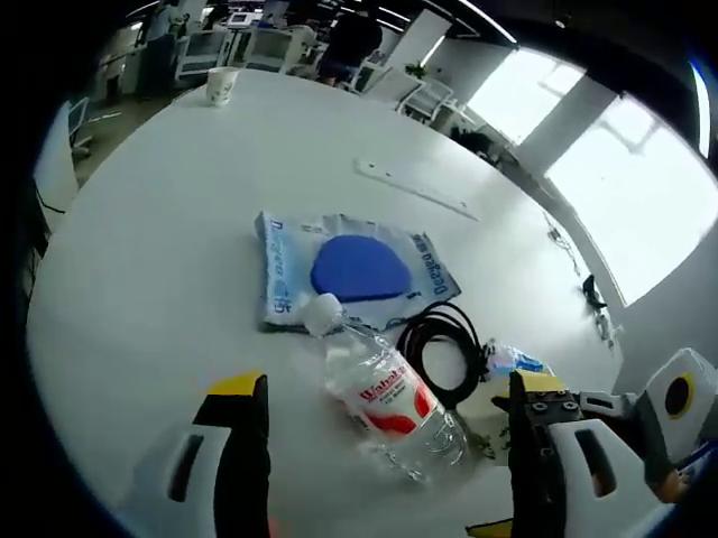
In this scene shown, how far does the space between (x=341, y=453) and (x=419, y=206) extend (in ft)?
1.206

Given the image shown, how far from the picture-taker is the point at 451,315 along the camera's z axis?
0.286m

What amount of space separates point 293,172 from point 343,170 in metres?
0.087

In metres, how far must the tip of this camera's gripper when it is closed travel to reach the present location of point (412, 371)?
0.044

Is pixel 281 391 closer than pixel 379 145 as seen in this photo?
Yes

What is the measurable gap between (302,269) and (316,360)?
0.082 m

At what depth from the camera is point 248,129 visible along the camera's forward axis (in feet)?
0.988

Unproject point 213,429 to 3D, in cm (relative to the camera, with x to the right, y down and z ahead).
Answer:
(-11.9, 10.9, 10.9)

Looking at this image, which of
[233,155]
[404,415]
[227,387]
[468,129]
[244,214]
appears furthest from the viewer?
[468,129]

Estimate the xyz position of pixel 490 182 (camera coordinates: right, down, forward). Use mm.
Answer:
(416, -360, 795)

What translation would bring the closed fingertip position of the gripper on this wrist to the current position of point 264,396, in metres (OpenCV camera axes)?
(-0.052, 0.005, -0.035)

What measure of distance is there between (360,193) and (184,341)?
0.958ft

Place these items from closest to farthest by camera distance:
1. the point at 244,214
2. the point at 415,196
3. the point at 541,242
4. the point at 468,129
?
the point at 244,214, the point at 415,196, the point at 541,242, the point at 468,129

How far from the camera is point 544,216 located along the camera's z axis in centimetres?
112.8

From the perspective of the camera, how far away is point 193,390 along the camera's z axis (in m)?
0.116

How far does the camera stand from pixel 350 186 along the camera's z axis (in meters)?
0.331

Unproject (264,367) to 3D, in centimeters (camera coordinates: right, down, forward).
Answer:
(-9.0, 7.0, 15.6)

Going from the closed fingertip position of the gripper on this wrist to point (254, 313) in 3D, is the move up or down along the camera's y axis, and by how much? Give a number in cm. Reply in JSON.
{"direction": "up", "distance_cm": 1.9}

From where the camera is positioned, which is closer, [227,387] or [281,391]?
[227,387]

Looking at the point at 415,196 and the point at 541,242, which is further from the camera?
the point at 541,242

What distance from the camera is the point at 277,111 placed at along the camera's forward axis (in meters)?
0.376

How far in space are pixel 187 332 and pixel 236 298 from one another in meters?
0.053

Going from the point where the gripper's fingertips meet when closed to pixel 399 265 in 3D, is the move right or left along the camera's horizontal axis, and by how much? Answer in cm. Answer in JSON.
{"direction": "right", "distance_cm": 2.3}

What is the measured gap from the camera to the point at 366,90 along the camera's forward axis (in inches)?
57.17

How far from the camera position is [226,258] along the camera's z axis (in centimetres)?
18.5

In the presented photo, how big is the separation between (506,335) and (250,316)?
0.340 meters

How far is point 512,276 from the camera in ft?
1.436
